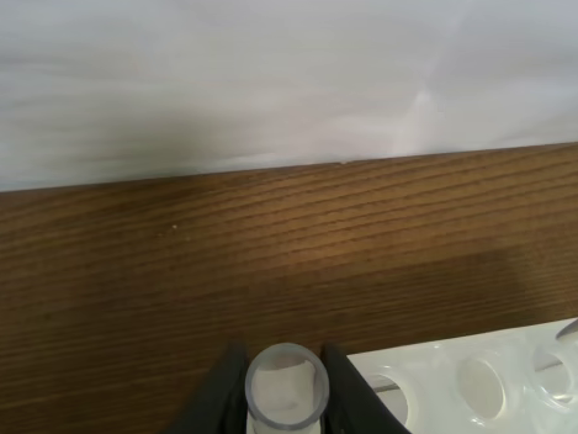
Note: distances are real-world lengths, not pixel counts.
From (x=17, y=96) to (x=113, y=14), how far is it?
69 mm

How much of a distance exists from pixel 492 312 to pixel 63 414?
0.757 ft

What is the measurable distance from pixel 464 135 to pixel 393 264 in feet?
0.352

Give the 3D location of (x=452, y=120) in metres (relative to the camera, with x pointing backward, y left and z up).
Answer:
(-0.258, -0.106, 0.062)

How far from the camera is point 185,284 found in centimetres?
22.3

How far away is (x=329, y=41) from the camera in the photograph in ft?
0.633

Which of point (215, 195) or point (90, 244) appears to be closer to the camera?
point (90, 244)

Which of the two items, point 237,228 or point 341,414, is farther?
point 237,228

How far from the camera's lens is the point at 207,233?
0.787 feet

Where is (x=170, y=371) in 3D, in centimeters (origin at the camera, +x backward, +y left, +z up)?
(-19.8, 5.9, -7.8)

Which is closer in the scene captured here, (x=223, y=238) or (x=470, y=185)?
(x=223, y=238)

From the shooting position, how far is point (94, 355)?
7.84 inches

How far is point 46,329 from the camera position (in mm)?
204

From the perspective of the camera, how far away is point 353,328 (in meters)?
0.217

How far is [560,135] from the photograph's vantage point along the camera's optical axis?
0.293 metres

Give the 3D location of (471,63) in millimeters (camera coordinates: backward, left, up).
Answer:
(-220, -100, 84)

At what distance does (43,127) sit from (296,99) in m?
0.137

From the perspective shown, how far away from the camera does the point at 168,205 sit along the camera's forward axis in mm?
248

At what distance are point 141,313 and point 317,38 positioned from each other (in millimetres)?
167

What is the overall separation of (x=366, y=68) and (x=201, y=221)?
0.129m

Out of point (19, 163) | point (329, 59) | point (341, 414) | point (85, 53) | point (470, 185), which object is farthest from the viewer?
point (470, 185)

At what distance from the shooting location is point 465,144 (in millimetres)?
283

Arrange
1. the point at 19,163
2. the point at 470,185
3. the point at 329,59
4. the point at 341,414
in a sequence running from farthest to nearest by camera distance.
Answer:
1. the point at 470,185
2. the point at 19,163
3. the point at 329,59
4. the point at 341,414
